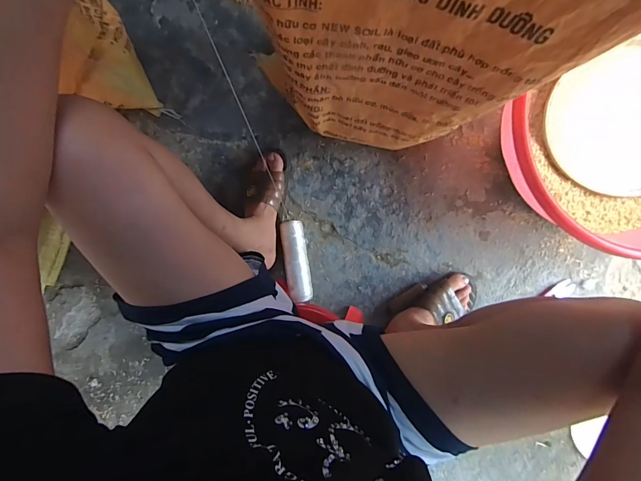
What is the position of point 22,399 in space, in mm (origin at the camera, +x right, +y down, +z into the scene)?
(-197, 105, 214)

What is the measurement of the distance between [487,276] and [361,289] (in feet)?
0.82

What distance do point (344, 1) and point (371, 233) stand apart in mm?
422

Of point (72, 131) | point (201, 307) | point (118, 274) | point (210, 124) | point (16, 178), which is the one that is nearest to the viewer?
point (16, 178)

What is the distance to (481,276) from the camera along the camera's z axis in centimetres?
72.6

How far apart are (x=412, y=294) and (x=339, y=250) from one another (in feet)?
0.55

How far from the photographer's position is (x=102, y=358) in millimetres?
707

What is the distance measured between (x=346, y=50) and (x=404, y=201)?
0.35m

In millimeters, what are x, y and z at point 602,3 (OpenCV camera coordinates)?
(228, -191, 315)

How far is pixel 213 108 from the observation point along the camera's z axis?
27.06 inches

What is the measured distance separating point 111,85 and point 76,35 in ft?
0.33

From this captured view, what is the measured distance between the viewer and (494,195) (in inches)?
28.46

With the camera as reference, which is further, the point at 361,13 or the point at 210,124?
the point at 210,124

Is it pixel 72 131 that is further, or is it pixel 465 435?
pixel 465 435

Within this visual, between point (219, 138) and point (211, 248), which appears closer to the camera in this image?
point (211, 248)

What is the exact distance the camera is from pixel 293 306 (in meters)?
0.57

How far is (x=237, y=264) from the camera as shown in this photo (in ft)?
1.53

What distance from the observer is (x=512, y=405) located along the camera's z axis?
0.35 m

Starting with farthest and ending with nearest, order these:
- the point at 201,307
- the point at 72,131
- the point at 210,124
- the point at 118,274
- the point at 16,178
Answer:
the point at 210,124, the point at 201,307, the point at 118,274, the point at 72,131, the point at 16,178

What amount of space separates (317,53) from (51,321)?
730mm

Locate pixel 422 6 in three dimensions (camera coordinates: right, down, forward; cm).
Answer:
(9.8, -22.6, 36.5)

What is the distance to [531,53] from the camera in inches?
14.81

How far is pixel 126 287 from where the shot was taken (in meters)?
0.36
